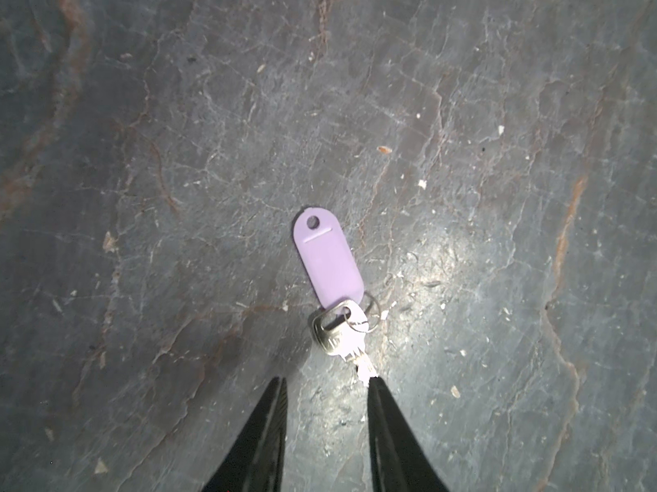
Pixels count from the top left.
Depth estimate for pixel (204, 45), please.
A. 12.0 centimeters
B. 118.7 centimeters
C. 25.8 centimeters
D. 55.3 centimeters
A. 12.0 centimeters
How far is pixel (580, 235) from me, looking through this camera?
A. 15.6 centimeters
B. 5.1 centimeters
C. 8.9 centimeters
A. 15.6 centimeters
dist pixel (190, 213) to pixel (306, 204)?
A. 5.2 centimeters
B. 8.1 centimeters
A. 5.2 centimeters
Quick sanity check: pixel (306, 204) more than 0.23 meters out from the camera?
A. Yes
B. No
B. No
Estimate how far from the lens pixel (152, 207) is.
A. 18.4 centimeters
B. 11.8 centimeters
B. 11.8 centimeters
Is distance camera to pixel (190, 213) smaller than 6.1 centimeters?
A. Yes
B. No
B. No
